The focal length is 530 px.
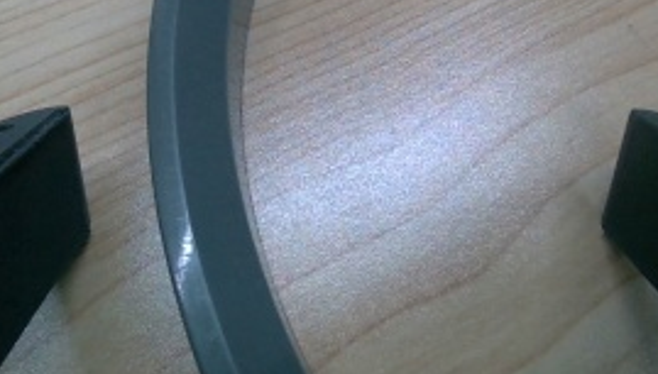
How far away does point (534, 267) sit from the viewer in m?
0.096

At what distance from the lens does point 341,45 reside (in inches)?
4.24

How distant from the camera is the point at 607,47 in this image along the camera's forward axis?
4.37 inches

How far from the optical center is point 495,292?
0.308 ft

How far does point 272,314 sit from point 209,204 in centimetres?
1.7

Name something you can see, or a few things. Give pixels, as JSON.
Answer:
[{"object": "ring band", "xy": [201, 218]}]

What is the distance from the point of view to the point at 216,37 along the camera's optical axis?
0.082 metres

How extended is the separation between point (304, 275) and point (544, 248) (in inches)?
1.70

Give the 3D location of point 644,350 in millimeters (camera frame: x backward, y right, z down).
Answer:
(-92, 53, 27)

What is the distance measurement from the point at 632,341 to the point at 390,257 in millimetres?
43

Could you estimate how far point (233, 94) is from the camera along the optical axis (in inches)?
3.11

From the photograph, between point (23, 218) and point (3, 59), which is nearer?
point (23, 218)

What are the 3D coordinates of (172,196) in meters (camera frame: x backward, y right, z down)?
(-0.073, -0.022, 0.001)

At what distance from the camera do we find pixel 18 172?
6.6 centimetres

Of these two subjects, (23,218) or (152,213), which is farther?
(152,213)

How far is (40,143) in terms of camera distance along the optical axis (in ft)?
0.231
